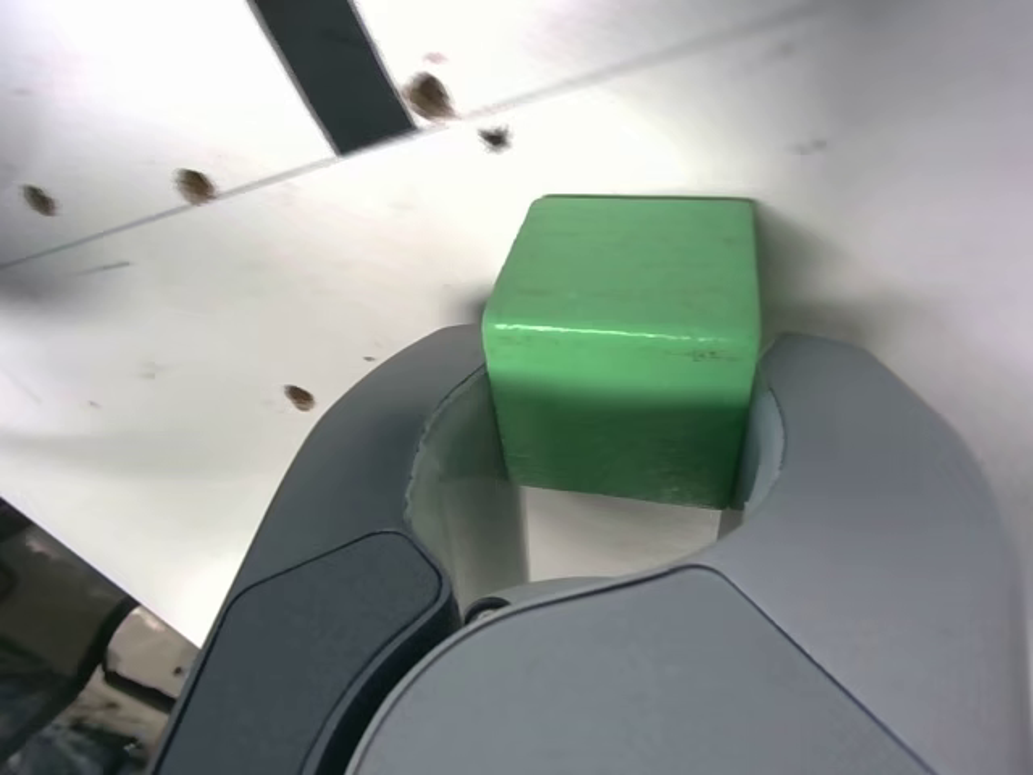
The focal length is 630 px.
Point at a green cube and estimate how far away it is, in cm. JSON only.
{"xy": [622, 322], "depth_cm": 9.1}
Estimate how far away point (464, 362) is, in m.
0.104
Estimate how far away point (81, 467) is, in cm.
26.3
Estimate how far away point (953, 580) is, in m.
0.059
